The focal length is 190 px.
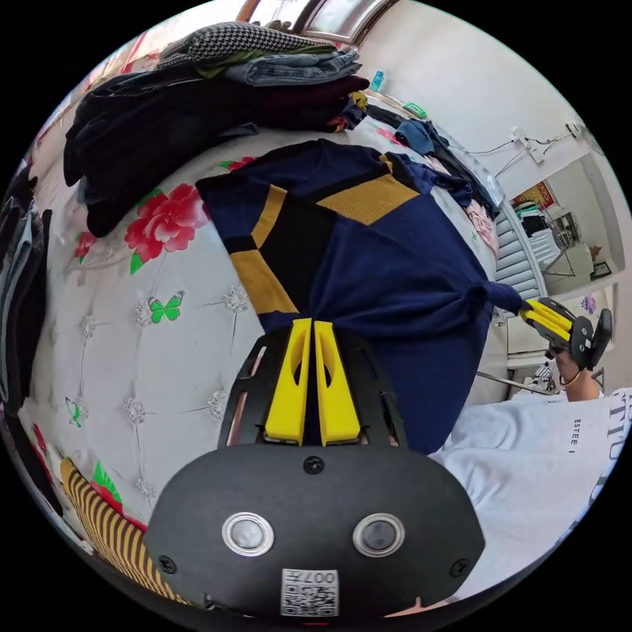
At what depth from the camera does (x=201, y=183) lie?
0.222m

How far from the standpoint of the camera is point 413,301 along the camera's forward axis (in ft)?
0.920

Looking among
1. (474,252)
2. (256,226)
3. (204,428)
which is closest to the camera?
(204,428)

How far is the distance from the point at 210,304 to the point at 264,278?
7.5cm

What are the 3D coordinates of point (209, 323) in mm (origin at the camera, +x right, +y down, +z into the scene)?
(-130, 3, 199)

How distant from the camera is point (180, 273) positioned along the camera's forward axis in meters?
0.198

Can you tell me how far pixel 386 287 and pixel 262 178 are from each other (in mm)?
277

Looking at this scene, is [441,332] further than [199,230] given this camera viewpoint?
Yes

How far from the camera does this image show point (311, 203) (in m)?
0.263

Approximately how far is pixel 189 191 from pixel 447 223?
575 millimetres

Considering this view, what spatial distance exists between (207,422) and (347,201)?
395 millimetres

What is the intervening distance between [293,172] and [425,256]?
297 mm

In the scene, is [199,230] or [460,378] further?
[460,378]

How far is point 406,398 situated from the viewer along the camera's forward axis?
0.828ft

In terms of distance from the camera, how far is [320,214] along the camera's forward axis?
0.866 ft

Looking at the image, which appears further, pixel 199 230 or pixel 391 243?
pixel 391 243

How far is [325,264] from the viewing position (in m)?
0.250

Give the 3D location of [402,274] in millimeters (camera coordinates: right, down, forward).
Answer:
(141, -78, 284)

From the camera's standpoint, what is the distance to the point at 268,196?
0.806 feet

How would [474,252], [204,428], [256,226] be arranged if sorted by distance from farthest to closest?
[474,252]
[256,226]
[204,428]

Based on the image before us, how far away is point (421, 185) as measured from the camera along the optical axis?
379mm

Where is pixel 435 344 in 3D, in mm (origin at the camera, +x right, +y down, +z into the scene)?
(204, 40, 283)

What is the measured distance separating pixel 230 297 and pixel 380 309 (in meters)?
0.205
